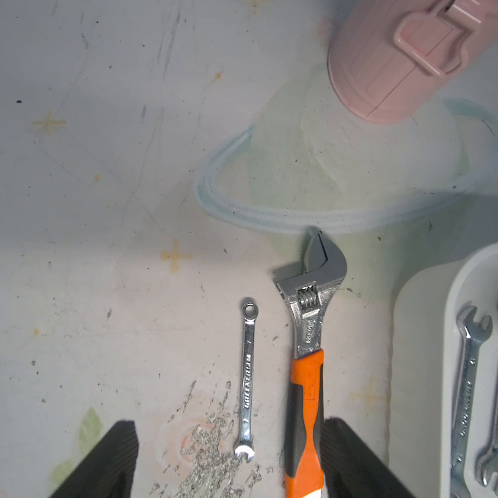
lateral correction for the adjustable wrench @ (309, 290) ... right
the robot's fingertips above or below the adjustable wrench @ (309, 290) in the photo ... below
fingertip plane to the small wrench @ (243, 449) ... 0.07 m
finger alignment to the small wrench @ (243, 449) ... right 0.01 m, down 0.13 m
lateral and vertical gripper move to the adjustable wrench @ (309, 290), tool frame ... right 0.06 m, down 0.03 m
